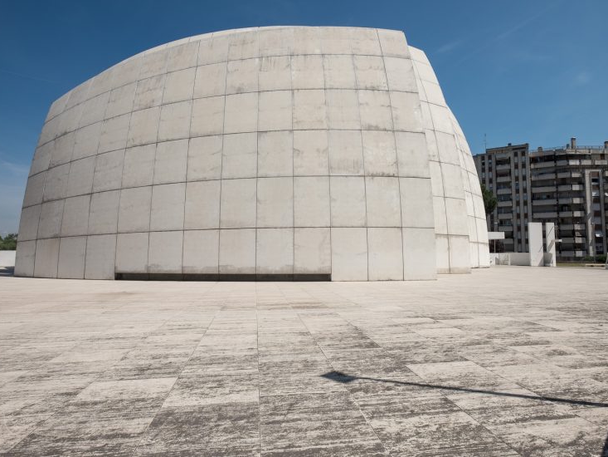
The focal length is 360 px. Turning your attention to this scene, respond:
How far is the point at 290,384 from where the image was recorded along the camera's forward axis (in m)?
3.99

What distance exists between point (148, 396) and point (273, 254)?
15.8 metres

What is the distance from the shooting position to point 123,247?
855 inches

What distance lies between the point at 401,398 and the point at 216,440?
5.91ft

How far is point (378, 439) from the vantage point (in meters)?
2.72

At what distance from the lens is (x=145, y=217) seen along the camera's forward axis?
70.2 feet

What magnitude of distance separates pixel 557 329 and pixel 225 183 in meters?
17.1

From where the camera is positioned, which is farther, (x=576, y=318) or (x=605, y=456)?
(x=576, y=318)

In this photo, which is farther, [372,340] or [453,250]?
[453,250]

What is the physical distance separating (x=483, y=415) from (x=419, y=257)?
1689 cm

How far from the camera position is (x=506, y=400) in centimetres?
338

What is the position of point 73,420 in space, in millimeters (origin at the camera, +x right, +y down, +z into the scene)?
(-2036, 1691, 3235)

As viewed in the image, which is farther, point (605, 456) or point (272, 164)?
point (272, 164)

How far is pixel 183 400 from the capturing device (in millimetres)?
3606

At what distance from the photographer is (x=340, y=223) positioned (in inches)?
758

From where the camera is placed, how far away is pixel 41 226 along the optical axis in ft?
84.9

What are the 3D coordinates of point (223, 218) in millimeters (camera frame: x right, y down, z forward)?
(-4466, -538, 20076)

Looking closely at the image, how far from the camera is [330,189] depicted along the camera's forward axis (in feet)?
63.8

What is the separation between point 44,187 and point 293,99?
19.6 m

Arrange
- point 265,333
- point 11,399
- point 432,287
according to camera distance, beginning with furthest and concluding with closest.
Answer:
point 432,287 → point 265,333 → point 11,399

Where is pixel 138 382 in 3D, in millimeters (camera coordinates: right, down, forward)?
(-1896, 1763, 4162)

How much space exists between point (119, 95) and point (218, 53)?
7.64 meters

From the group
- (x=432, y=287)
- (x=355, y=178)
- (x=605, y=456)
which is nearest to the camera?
(x=605, y=456)
